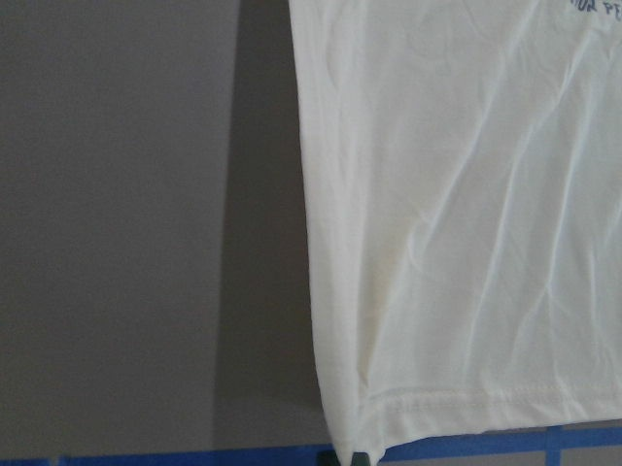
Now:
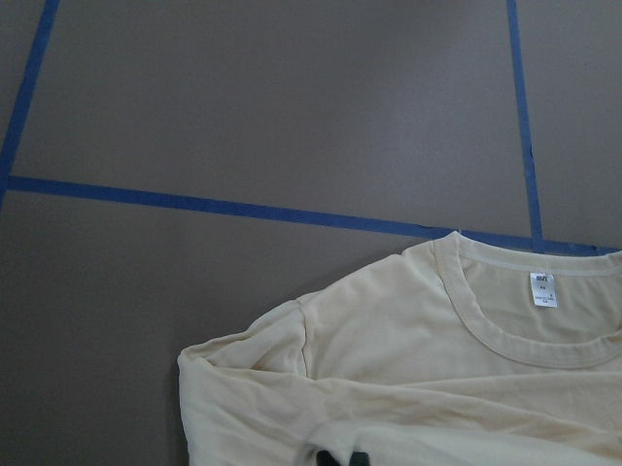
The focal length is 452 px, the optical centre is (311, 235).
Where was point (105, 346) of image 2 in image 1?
out of view
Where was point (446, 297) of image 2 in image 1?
out of view
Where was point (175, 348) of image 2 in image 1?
out of view
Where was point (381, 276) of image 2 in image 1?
out of view
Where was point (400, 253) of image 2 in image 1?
out of view
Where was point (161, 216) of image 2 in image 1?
out of view
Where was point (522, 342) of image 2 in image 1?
out of view
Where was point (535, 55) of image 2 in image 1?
out of view
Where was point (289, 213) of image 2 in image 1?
out of view
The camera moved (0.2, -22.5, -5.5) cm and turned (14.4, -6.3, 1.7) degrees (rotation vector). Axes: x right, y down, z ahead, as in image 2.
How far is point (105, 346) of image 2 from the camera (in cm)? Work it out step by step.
Same point in image 1: out of view, so can't triangulate
Estimated depth ≈ 28.6 cm
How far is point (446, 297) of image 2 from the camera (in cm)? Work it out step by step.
Same point in image 1: out of view, so can't triangulate
Estimated depth ≈ 32.7 cm
